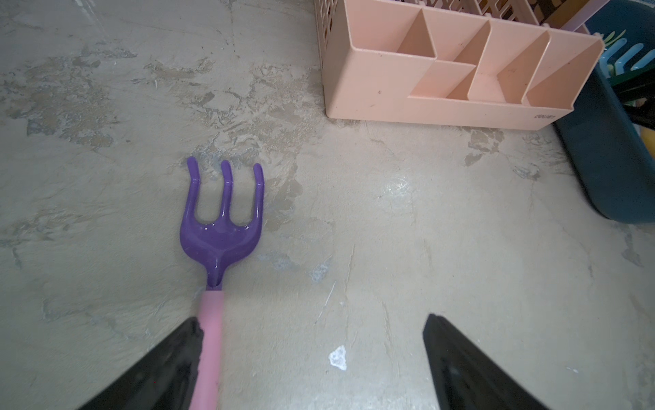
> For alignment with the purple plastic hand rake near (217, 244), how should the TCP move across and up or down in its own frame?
It's 9.0 centimeters to the left and 3.7 centimeters down.
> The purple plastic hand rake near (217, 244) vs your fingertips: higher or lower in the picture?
The purple plastic hand rake near (217, 244) is higher in the picture.
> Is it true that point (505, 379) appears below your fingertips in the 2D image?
Yes.
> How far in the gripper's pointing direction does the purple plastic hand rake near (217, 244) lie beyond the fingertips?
Estimated 10.3 centimeters.
